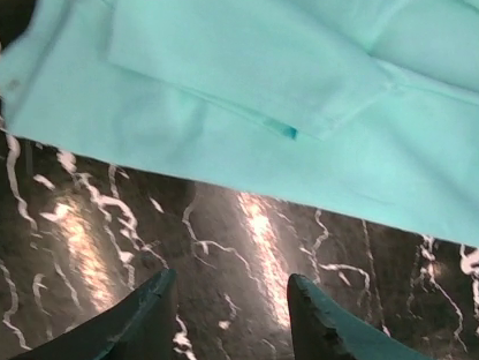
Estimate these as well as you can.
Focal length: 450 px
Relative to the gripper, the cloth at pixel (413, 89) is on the right.
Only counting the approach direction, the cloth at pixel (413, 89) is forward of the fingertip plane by 17.5cm.
